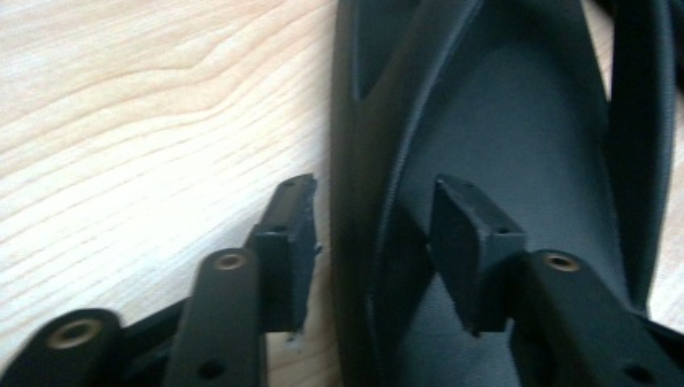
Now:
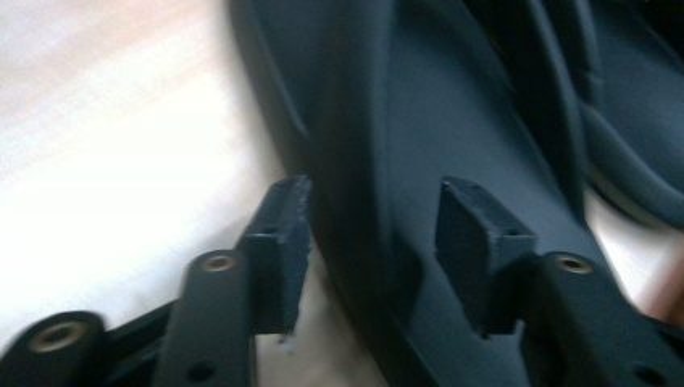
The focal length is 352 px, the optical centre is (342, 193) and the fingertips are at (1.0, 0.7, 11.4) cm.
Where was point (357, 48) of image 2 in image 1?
[554, 36]
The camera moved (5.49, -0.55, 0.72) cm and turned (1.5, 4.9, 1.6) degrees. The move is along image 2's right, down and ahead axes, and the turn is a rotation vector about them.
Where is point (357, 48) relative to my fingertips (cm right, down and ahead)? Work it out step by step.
Same point in image 1: (554, 36)
Lens distortion: small
Corrected for the turn = (554, 36) rotated by (-1.5, -4.9, -1.6) degrees = (509, 49)
Parallax in x = 509 - 357 = 152 px
Pixels from centre = 509 - 342 = 167 px
Depth = (focal length · move right - pixels from centre · move ahead) / parallax = (352 · 5.49 - 167 · 0.72) / 152 = (1932.48 - 120.24) / 152 = 1812.24 / 152 = 11.9 cm
Right of the camera = (x - centre x) · depth / focal length = (357 - 342) · 11.9 / 352 = 0.5 cm
Down from the camera = (y - centre y) · depth / focal length = (48 - 193) · 11.9 / 352 = -4.9 cm
From the fingertips = (right, down, depth) - fingertips = (0.5, -4.9, 11.9) - (1.0, 0.7, 11.4) = (-0.5, -5.6, 0.5) cm
Between the fingers? no
